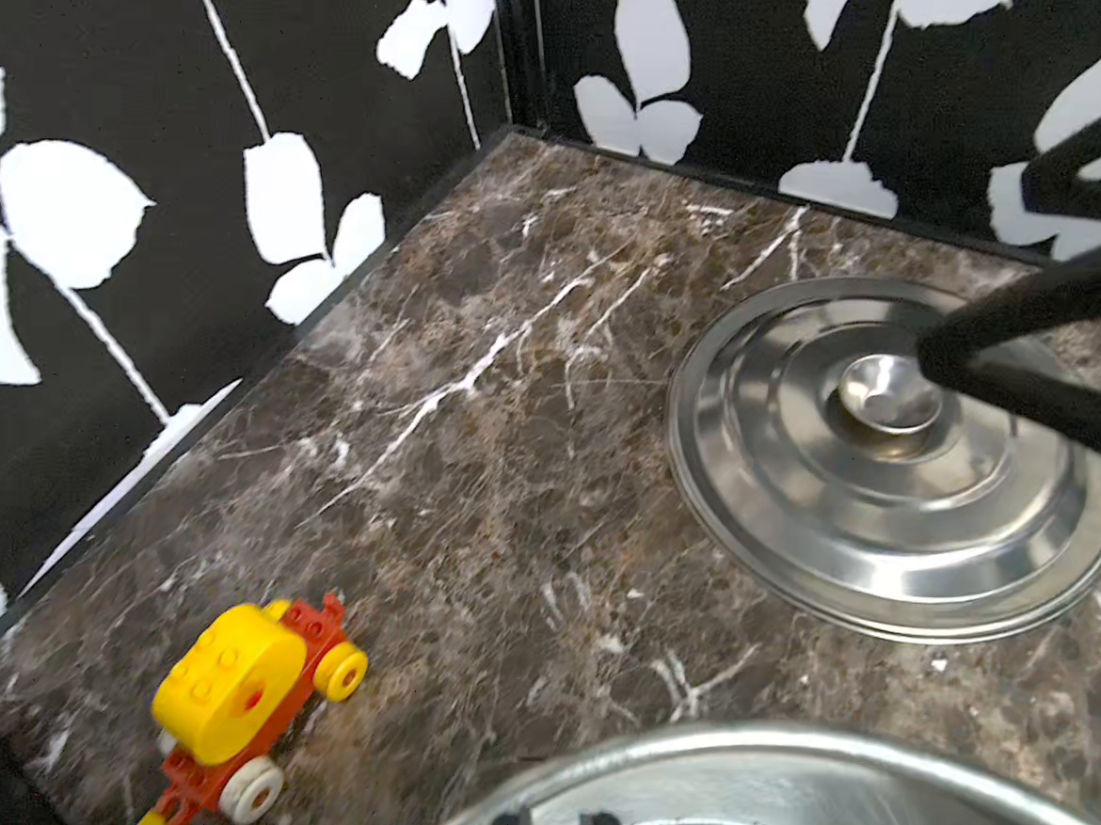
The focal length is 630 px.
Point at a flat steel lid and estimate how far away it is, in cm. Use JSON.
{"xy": [842, 522], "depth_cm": 35.8}
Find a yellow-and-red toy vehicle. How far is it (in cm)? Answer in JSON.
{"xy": [247, 696], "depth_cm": 29.0}
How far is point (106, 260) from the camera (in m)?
0.40
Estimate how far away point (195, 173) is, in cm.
42.2
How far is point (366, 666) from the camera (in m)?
0.34
